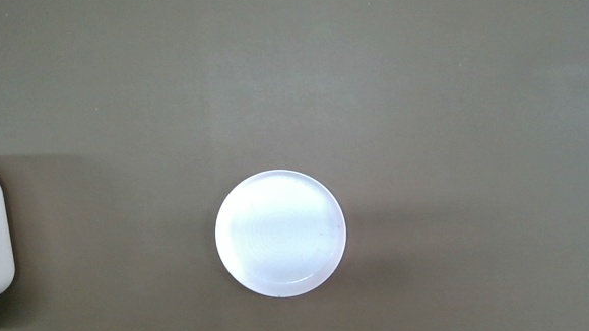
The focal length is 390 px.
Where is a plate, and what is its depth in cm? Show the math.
Location: (279, 221)
Endpoints: (215, 233), (345, 233)
Apparent size = 345 - 215 = 130 px
Real size ≈ 18.5 cm
Distance from the camera = focal length · real size / apparent size = 390 · 18.5 / 130 = 55.5 cm
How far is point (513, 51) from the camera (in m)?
0.533
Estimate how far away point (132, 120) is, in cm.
54.9
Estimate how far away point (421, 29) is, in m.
0.529
